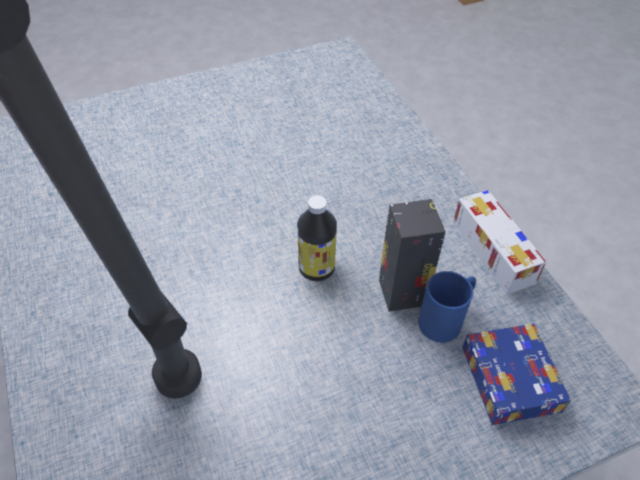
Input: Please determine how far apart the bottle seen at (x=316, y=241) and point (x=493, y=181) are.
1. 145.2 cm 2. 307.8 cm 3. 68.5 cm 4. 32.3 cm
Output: 1. 145.2 cm
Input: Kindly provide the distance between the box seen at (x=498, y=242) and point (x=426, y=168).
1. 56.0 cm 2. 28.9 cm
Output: 2. 28.9 cm
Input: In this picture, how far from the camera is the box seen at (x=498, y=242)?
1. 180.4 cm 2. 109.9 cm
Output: 2. 109.9 cm
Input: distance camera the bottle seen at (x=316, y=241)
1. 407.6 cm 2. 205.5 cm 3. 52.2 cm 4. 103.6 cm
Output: 4. 103.6 cm
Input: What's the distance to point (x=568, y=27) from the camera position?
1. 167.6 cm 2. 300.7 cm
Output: 2. 300.7 cm
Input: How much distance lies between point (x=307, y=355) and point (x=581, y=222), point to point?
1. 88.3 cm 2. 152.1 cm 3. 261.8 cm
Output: 2. 152.1 cm
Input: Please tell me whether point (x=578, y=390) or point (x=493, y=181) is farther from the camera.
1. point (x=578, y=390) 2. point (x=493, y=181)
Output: 2. point (x=493, y=181)
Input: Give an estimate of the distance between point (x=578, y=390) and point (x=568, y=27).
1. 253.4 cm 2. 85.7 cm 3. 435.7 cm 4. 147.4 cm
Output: 1. 253.4 cm
